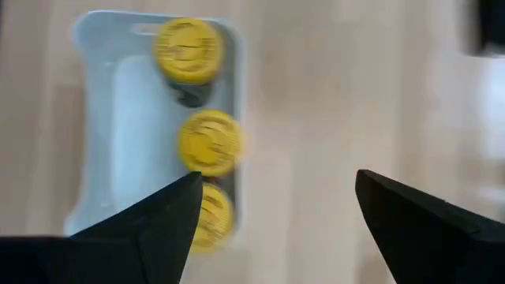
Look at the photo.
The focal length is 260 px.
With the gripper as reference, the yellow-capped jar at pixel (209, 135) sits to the left.
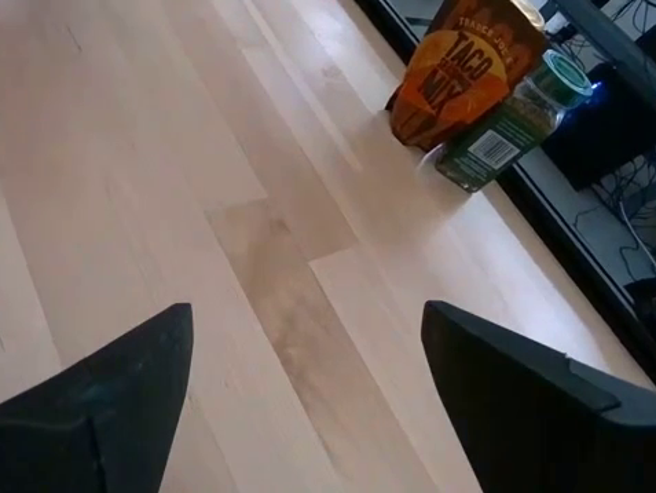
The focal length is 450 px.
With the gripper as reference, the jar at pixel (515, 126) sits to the right.
